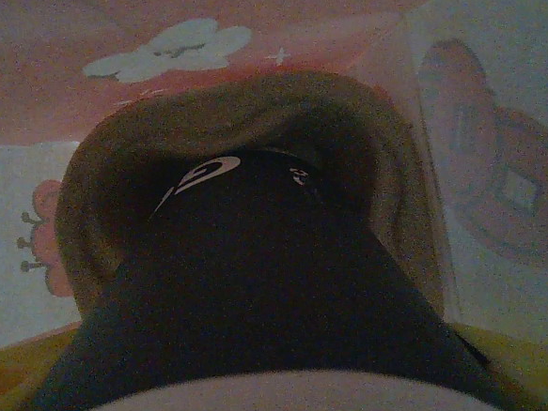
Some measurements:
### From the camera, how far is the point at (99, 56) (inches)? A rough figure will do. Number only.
5

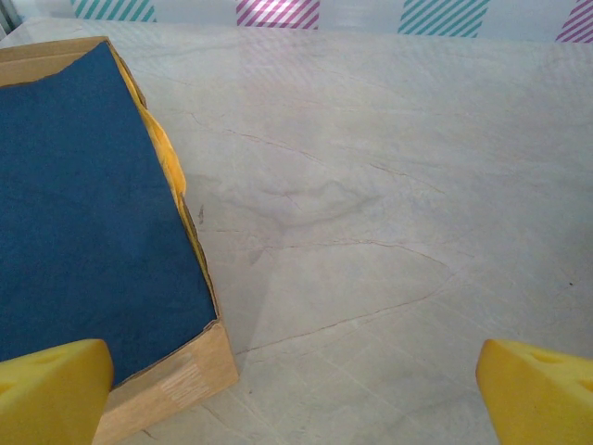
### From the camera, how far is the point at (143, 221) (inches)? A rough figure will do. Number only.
6

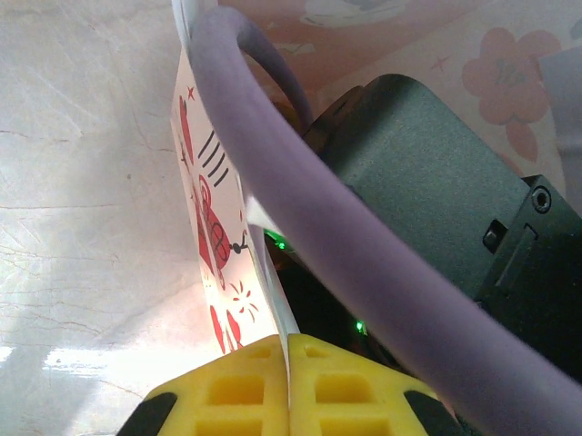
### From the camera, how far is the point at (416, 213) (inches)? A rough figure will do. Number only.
3

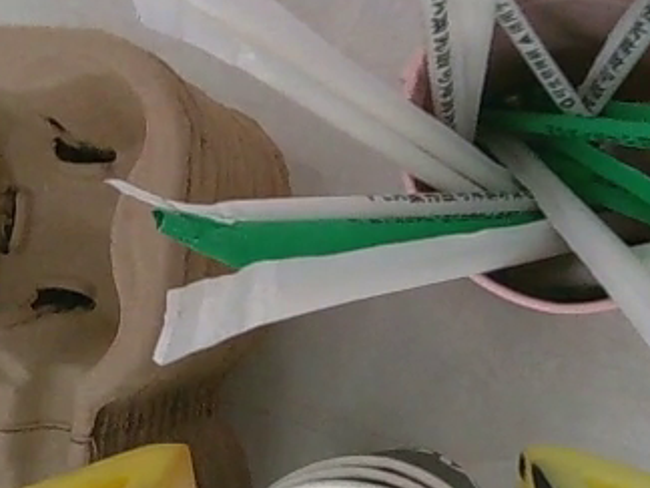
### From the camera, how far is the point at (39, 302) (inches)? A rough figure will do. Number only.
10

